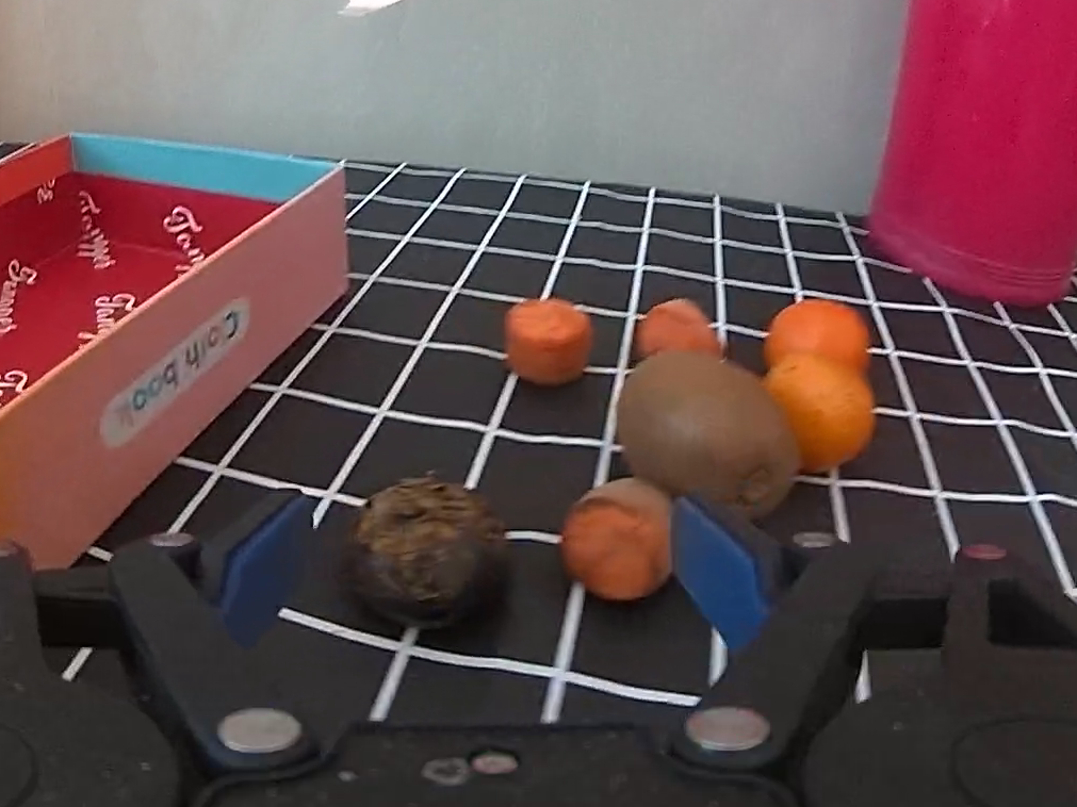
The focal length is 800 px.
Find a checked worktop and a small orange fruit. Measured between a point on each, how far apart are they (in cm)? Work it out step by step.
Checked worktop: at (1047, 498), depth ≈ 22.7 cm
Small orange fruit: at (619, 538), depth ≈ 18.8 cm
Offset in the image plane ≈ 16.5 cm
Depth offset = 22.7 - 18.8 = 3.9 cm
Total distance = sqrt(offset in the image plane^2 + depth offset^2) = sqrt(16.5^2 + 3.9^2) = 17.0 cm
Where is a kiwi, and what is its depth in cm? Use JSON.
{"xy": [706, 429], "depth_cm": 20.4}
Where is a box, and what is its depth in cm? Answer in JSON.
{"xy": [195, 328], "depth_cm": 23.6}
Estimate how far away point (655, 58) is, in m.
0.471
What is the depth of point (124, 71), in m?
0.555
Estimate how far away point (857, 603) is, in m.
0.075
